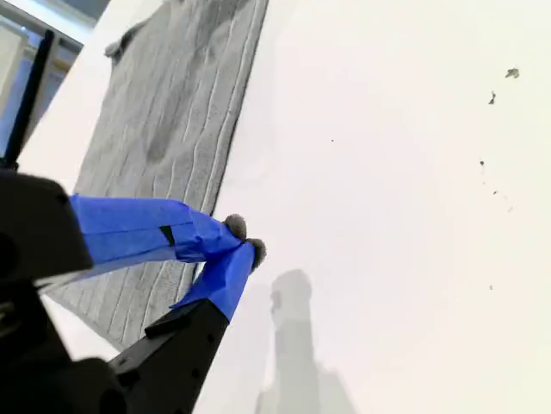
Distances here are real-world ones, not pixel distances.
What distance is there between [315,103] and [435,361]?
11.7 cm

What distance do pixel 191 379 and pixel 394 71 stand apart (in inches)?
5.02

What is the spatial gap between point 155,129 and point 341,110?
7.51 inches

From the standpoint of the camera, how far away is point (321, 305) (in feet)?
0.466

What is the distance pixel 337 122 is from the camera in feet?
0.539

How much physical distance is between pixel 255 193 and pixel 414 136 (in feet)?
0.272

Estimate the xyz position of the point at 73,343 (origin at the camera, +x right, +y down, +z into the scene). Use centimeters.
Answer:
(-14.6, 9.8, 27.9)

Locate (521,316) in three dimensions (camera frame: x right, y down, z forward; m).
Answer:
(0.060, 0.027, 0.097)

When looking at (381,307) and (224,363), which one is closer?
(381,307)

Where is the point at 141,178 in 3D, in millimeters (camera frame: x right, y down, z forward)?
(-104, -22, 296)

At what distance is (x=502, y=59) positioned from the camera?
0.120 meters

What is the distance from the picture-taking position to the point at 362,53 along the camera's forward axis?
166mm

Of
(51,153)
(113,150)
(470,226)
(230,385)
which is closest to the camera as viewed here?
(470,226)

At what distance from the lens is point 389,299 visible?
0.124 meters

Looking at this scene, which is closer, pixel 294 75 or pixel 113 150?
pixel 294 75

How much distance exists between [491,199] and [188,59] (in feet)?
0.841

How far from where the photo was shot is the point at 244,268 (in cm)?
12.0

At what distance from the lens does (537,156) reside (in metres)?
0.104

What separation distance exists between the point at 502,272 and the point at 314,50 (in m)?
0.135

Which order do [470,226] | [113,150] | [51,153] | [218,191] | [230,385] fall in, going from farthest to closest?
[51,153]
[113,150]
[218,191]
[230,385]
[470,226]

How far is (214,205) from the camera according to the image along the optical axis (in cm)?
21.4

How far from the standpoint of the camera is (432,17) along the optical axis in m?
0.145

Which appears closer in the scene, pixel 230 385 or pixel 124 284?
pixel 230 385
